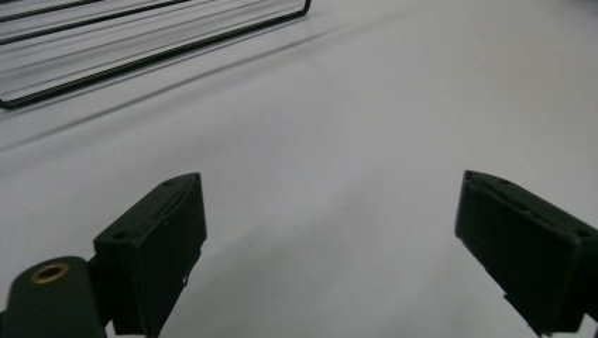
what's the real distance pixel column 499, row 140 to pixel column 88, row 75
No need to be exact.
246 mm
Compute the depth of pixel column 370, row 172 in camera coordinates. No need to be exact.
158 mm
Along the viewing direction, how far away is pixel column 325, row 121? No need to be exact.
175 mm
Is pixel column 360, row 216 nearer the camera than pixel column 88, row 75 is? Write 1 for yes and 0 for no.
1
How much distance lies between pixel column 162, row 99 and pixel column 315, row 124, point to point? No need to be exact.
87 mm
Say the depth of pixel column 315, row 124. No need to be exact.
173 mm
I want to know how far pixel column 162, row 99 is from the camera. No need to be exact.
172 mm
